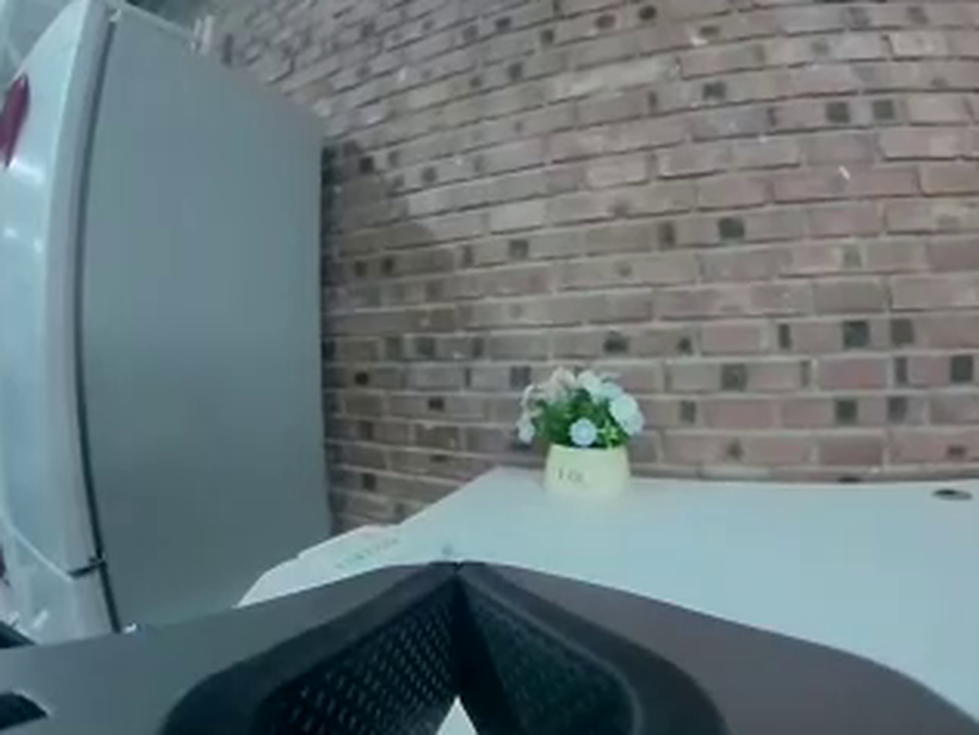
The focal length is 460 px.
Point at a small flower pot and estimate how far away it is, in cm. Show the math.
Pixel: (579, 474)
Edges: (544, 469), (628, 473)
Size in the image = sqrt((628 - 544)^2 + (473 - 469)^2) = 84 px
Real size ≈ 11.8 cm
Distance from the camera = focal length * real size / size in the image = 460 * 11.8 / 84 = 64.6 cm
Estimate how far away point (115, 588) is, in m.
0.504
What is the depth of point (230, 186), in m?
0.712
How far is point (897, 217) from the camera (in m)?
0.550
